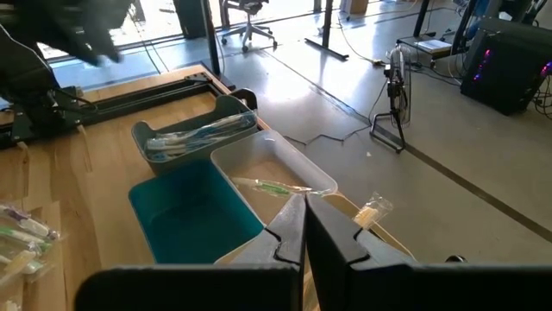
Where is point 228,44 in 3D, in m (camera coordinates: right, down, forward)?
(-0.672, -1.391, 3.495)

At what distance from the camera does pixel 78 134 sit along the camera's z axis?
0.608 m

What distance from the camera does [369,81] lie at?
270.8 centimetres

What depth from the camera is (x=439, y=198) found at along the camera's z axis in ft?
5.174

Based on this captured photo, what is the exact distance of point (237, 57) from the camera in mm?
3194

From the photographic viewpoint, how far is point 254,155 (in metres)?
0.514

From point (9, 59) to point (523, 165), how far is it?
242.9cm

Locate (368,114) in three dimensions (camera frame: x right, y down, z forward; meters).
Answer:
(0.706, -0.330, 2.258)

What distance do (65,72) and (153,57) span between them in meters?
0.859

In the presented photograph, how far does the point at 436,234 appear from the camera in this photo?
55.08 inches

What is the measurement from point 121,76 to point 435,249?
301.8 cm

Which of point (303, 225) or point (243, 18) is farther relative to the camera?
point (243, 18)

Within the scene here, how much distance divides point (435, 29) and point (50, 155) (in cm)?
408.9

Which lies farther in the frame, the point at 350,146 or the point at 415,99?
the point at 415,99

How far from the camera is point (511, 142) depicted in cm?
196.0

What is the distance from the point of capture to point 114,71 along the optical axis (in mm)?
2859

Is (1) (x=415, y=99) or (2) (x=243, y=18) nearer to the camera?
(1) (x=415, y=99)

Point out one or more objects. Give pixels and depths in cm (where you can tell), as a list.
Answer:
- clear bin (285, 168)
- green toothbrush (272, 187): 45.7 cm
